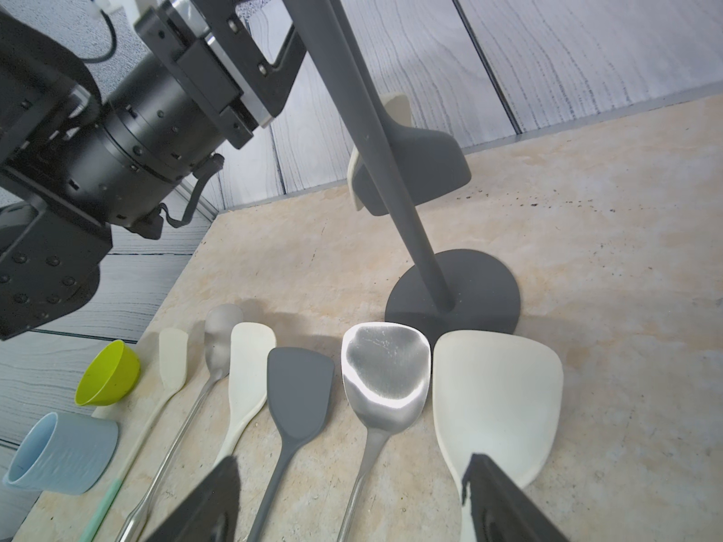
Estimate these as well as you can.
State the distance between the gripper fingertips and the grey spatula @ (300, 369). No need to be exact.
238 millimeters.
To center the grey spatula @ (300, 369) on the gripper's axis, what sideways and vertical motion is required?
Left: 62 millimeters; down: 129 millimeters.
